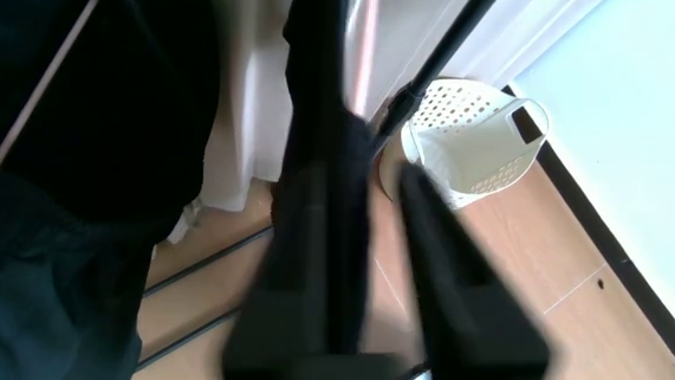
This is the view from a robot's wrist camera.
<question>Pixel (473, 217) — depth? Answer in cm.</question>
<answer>It's 140.4 cm away.</answer>
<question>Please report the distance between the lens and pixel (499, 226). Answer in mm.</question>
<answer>Its depth is about 1415 mm.</answer>
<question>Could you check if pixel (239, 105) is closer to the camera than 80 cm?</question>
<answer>Yes.</answer>
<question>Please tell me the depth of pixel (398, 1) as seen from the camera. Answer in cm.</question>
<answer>That's 64.8 cm.</answer>
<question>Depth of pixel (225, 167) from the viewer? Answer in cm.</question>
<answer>The camera is 83.8 cm from pixel (225, 167).</answer>
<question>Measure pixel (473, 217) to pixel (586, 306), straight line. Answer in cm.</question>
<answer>About 49.9 cm, straight-line.</answer>
